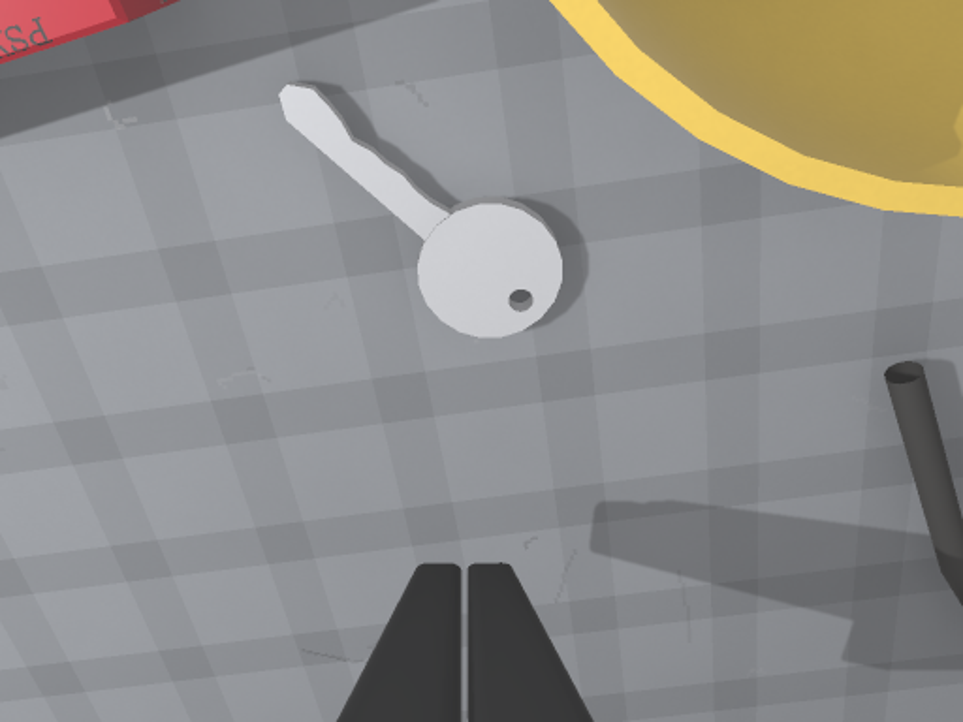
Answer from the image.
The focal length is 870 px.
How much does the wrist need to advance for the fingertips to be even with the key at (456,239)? 0.021 m in the pointing direction.
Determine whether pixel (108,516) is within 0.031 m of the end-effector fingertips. no
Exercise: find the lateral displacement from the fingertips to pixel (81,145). My estimate is 0.056 m left.
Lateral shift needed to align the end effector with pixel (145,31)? Just about 0.044 m left.
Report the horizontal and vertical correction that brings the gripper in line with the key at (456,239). 0.001 m left and 0.052 m up.
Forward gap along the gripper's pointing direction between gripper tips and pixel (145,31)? Around 0.025 m forward.
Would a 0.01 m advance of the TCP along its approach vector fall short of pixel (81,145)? yes
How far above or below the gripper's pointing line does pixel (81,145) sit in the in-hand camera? Around 0.066 m up, I think.
